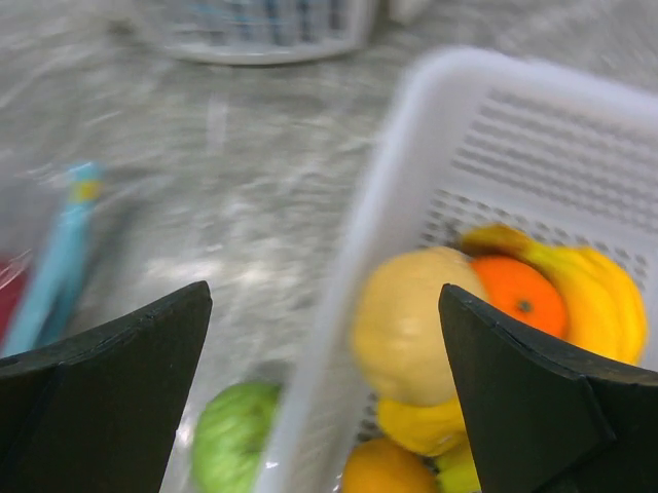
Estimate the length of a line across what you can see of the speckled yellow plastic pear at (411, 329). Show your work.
Actual size: about 8.7 cm
Edges: (389, 399), (439, 246)
Size in the image = sqrt((439 - 389)^2 + (399 - 246)^2) = 161 px
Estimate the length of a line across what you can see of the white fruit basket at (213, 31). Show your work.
Actual size: about 17.6 cm
Edges: (139, 32), (369, 32)
Size in the image = 369 - 139 = 230 px
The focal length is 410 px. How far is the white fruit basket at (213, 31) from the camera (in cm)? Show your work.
Depth = focal length * actual size / size in the image = 410 * 17.6 / 230 = 31.4 cm
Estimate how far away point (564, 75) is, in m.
0.224
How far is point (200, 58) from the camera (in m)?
0.328
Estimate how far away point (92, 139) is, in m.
0.333
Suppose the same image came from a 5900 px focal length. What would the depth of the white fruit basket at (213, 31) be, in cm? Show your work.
Depth = focal length * actual size / size in the image = 5900 * 17.6 / 230 = 451.5 cm
